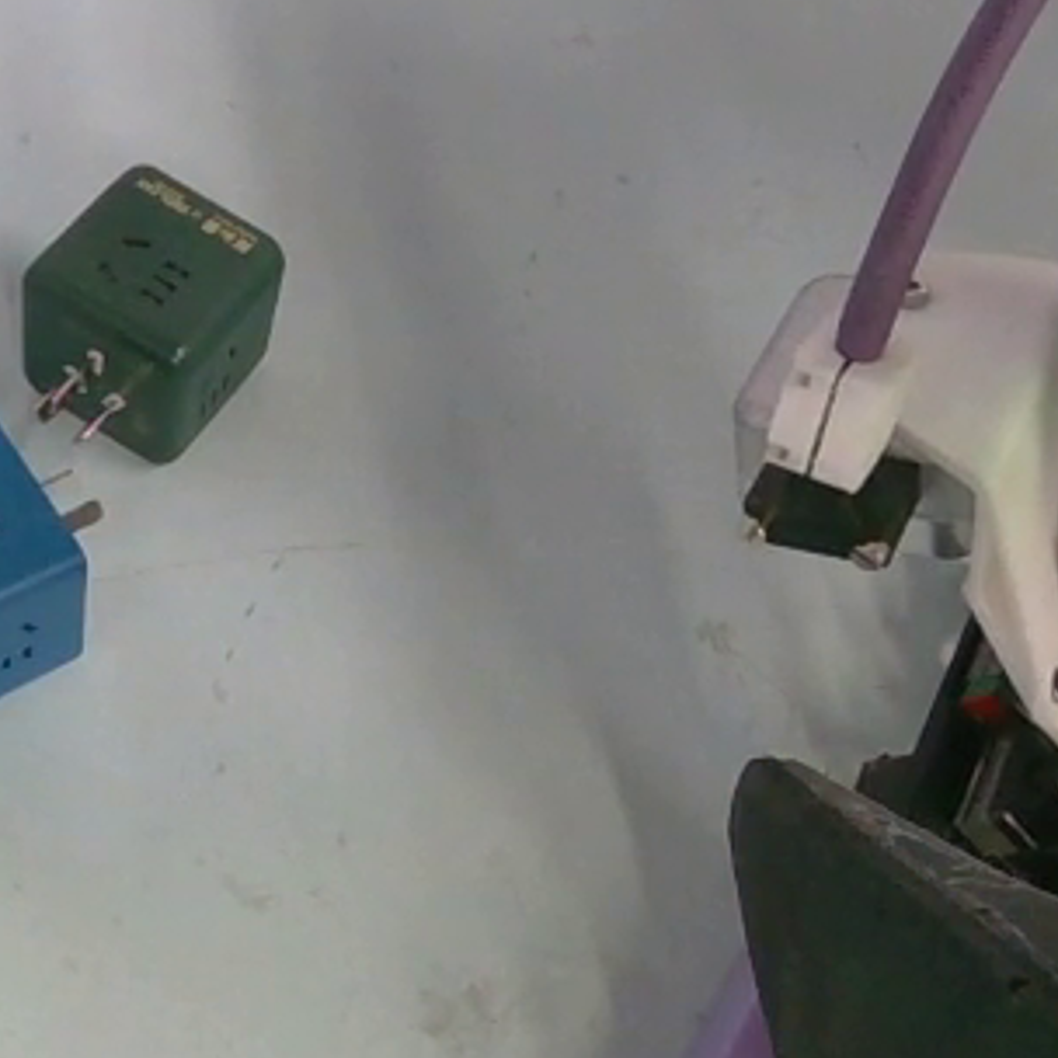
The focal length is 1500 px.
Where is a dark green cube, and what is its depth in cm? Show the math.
Pixel: (154, 290)
Edge pixels: (84, 418), (211, 202)
Size in pixels = √((211 - 84)² + (418 - 202)²) = 251 px
True size ≈ 7.3 cm
Distance from the camera = focal length × true size / size in pixels = 1500 × 7.3 / 251 = 43.6 cm
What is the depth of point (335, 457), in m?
0.470
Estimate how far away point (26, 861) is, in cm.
39.5
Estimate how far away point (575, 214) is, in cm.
53.6
